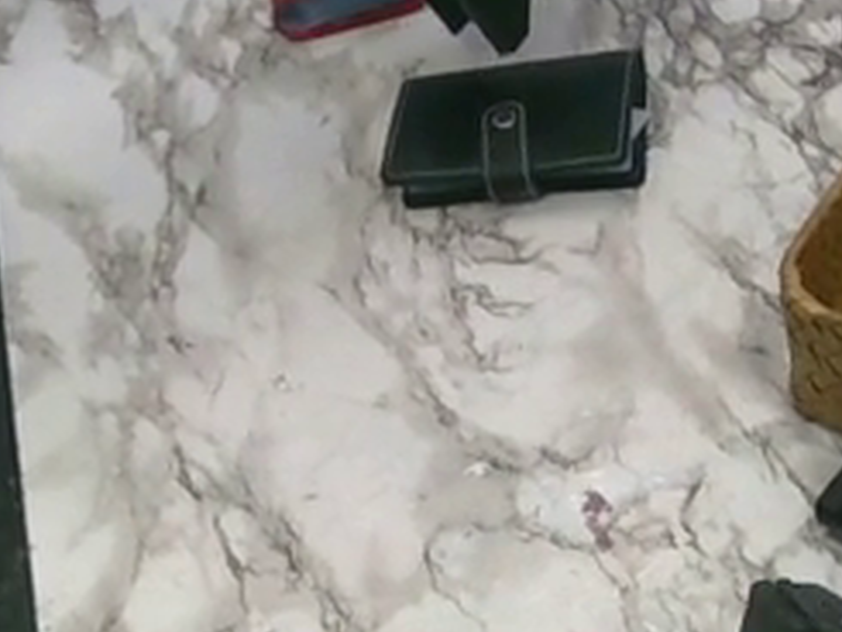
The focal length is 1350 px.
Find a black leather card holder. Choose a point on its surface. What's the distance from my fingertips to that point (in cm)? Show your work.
Where the fingertips would meet: pixel (363, 623), depth ≈ 14.9 cm
Black leather card holder: pixel (555, 125), depth ≈ 55.6 cm
Ahead = object depth - fingertip depth = 55.6 - 14.9 = 40.7 cm
Right of the fingertips ≈ 6.3 cm
Down from the fingertips ≈ -15.2 cm
Total distance = √(ahead² + right² + down²) = √(40.7² + 6.3² + (-15.2)²) = 43.9 cm
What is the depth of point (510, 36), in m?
0.542
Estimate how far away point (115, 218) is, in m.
0.632
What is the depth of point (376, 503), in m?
0.500
